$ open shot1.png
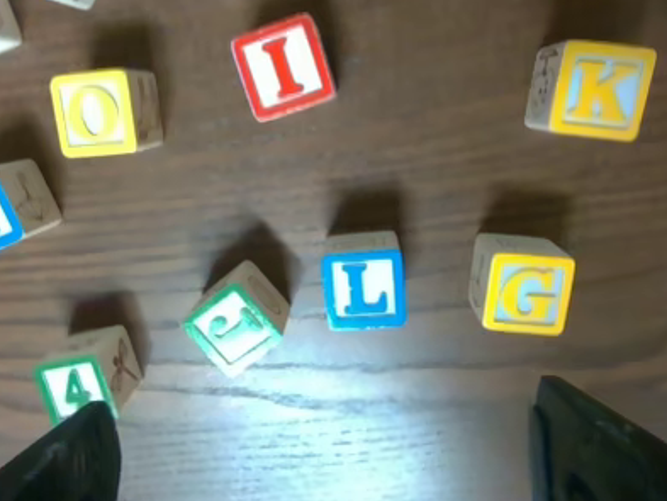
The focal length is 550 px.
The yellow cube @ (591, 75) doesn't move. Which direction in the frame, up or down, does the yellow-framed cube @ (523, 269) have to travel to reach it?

up

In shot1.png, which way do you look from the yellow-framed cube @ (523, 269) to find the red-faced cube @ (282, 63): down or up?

up

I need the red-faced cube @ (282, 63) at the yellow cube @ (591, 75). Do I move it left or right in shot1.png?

right

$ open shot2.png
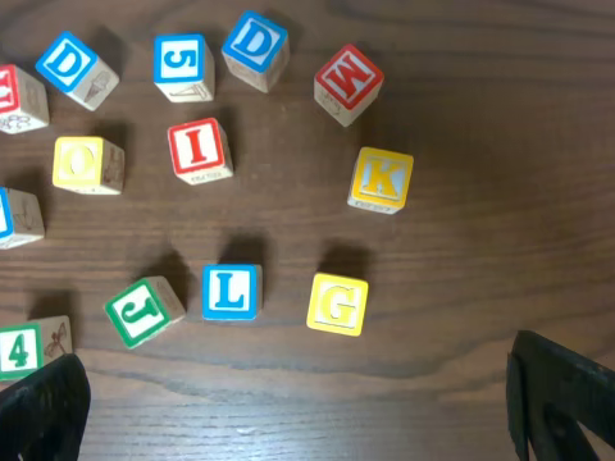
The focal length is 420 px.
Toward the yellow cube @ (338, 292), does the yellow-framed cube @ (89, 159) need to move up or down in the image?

down

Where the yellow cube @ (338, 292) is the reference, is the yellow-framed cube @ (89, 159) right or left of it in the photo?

left

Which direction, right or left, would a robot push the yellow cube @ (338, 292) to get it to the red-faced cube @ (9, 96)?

left

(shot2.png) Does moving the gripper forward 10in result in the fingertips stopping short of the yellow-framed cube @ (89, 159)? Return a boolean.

false

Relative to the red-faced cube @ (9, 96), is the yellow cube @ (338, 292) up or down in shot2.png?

down

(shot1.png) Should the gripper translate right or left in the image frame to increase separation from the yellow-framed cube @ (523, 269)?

left

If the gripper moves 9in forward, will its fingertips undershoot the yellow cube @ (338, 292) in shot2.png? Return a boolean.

false

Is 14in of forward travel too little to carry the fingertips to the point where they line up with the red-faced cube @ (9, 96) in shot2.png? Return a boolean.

false

